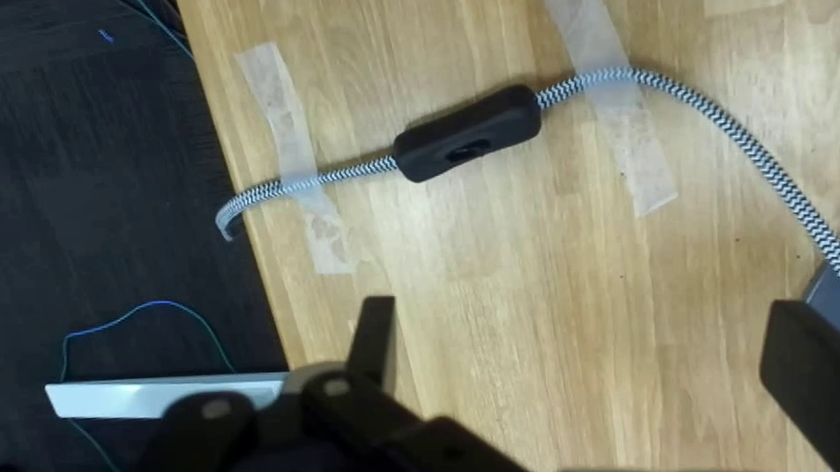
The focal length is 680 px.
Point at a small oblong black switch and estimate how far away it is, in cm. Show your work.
Location: (492, 124)
Edges: (397, 161), (538, 105)
Size in the image = √((538 − 397)² + (161 − 105)²) = 152 px
Actual size ≈ 5.9 cm
Distance from the camera = focal length × actual size ÷ size in the image = 680 × 5.9 ÷ 152 = 26.4 cm
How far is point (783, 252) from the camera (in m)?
0.27
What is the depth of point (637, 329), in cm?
30.0
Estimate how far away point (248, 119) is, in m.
0.29
